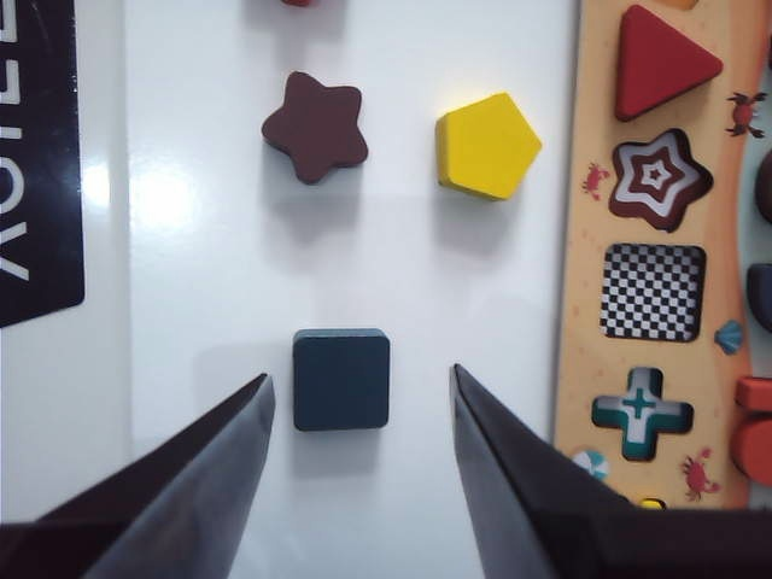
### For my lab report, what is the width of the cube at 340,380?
Around 3.4 cm

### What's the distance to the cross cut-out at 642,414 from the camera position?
Around 21.6 cm

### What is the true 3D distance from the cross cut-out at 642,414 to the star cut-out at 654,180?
Around 9.0 cm

